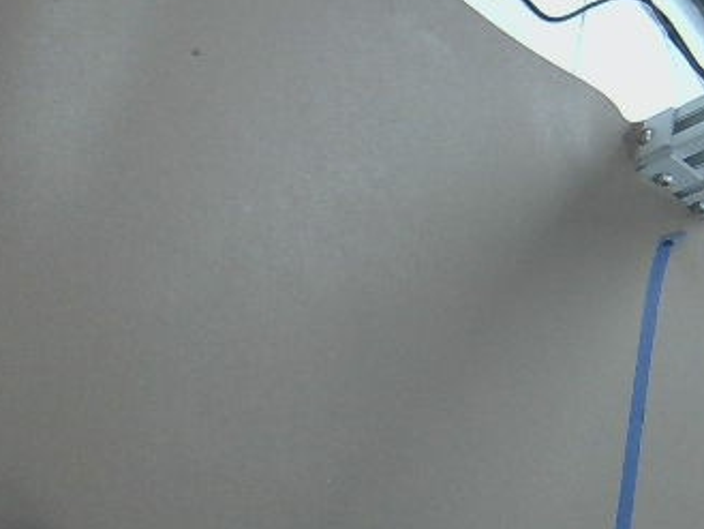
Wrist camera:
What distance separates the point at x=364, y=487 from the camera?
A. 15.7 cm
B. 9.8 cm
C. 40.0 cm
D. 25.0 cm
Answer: C. 40.0 cm
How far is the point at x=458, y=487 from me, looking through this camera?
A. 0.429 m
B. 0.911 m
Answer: A. 0.429 m
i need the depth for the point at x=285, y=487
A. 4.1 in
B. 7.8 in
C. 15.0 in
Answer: C. 15.0 in
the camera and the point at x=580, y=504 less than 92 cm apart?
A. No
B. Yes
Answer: B. Yes
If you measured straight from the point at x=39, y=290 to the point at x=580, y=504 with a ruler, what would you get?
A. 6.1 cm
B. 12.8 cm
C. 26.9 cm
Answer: C. 26.9 cm
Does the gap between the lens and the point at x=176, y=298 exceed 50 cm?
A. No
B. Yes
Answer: A. No
